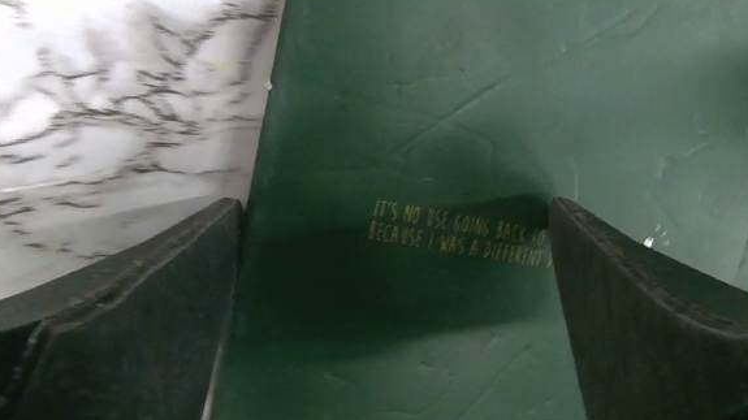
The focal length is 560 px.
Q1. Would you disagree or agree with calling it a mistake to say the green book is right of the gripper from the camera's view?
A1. disagree

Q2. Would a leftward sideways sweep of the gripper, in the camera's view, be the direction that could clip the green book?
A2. no

